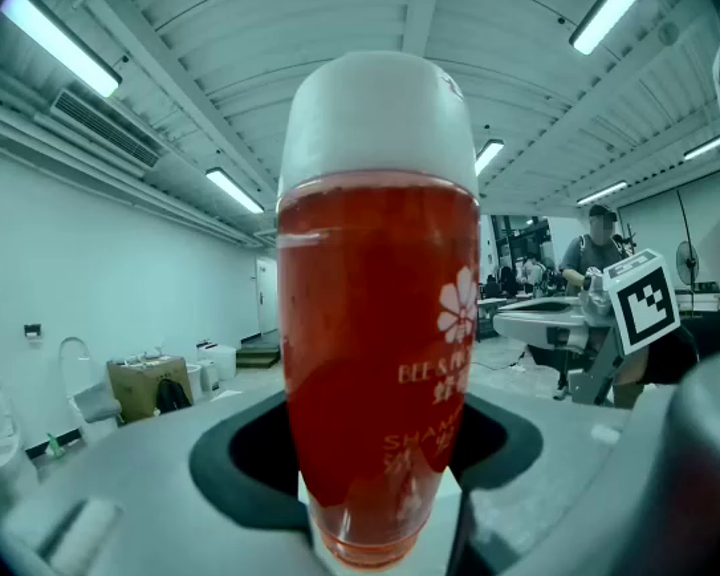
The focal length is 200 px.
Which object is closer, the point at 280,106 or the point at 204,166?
the point at 280,106

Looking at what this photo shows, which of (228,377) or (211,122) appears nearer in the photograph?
(211,122)

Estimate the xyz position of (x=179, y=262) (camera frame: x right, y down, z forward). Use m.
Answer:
(-2.735, -0.373, 2.454)

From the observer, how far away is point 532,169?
2273mm

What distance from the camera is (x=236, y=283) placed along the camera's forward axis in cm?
393.7

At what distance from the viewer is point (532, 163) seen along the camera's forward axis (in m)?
2.138

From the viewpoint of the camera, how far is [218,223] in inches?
113.03

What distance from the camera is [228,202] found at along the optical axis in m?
2.810

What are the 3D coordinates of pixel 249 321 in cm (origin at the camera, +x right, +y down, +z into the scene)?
(-254.7, 79.2, 431.6)

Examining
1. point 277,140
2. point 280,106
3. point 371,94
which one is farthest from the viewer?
point 277,140

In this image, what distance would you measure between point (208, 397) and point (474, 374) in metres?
3.341

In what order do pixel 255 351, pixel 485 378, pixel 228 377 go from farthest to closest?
pixel 255 351, pixel 228 377, pixel 485 378

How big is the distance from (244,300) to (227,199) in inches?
89.68

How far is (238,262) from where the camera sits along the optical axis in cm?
402.8

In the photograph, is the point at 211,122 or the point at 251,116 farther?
the point at 251,116

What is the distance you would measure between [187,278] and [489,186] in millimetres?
5302

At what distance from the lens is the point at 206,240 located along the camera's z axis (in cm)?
304.9

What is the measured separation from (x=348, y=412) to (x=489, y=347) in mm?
3911

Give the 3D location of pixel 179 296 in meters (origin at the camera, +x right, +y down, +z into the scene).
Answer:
(-2.695, 0.145, 2.437)

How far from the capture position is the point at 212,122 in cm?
115.7

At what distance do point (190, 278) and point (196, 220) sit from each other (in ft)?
2.965

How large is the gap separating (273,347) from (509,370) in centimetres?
399.8

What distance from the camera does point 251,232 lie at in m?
4.065
